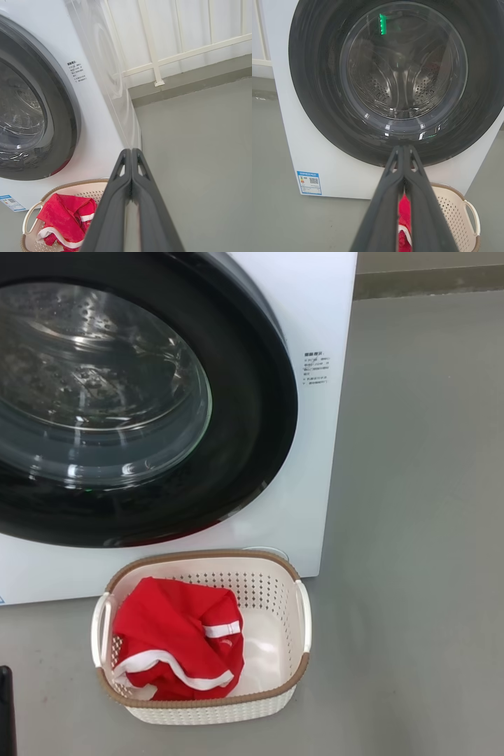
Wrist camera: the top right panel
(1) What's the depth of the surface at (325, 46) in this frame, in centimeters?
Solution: 36.8 centimeters
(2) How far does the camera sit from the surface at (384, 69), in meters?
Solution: 0.424 meters
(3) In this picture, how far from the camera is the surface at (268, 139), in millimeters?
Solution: 858 millimeters
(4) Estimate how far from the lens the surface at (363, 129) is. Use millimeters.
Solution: 462 millimeters
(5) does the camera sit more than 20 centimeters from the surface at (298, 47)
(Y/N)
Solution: Y
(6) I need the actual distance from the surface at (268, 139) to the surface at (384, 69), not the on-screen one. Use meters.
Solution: 0.703 meters
